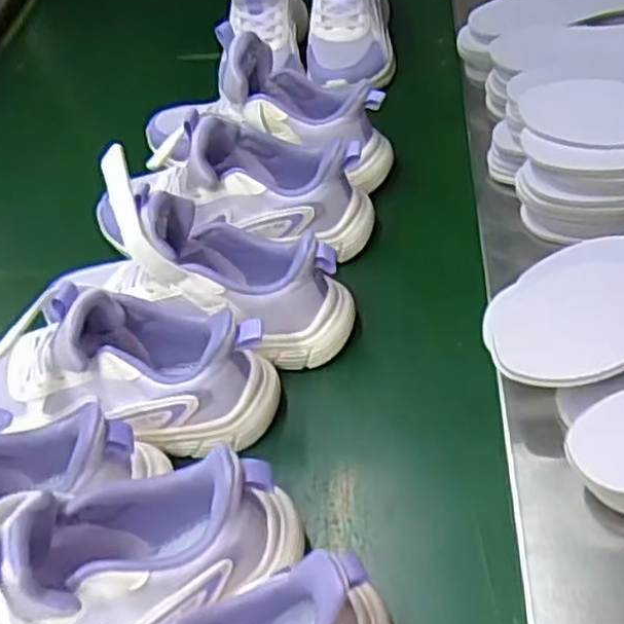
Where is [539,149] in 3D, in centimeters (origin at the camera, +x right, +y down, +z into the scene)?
(17.6, -12.7, 55.9)

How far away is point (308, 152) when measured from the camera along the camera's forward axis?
2.111ft

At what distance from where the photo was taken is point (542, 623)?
1.372 feet

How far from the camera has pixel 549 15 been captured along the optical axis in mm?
714

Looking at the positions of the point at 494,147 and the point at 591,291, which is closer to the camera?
the point at 591,291

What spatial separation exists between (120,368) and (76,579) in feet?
0.48

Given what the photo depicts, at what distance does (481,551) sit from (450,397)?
127mm

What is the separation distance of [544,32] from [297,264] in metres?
0.37

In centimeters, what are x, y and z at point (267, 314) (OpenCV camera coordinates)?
(-3.0, 0.1, 56.8)

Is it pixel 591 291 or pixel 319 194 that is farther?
pixel 319 194

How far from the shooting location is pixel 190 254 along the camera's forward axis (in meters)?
0.61

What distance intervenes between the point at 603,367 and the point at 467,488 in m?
0.14

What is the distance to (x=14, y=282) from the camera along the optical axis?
111.9cm

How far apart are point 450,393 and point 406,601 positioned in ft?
0.56

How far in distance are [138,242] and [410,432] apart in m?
0.24

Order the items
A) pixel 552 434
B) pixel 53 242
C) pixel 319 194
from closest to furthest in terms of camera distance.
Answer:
pixel 552 434 < pixel 319 194 < pixel 53 242

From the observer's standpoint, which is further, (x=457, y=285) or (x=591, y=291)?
(x=457, y=285)

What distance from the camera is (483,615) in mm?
468

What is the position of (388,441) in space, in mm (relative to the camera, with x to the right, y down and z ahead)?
(58, 96, 563)

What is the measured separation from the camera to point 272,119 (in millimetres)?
673

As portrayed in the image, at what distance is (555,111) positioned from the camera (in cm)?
56.2

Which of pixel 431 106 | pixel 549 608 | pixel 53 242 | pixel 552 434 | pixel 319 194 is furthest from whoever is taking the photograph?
pixel 53 242

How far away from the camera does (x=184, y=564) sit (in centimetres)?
43.0
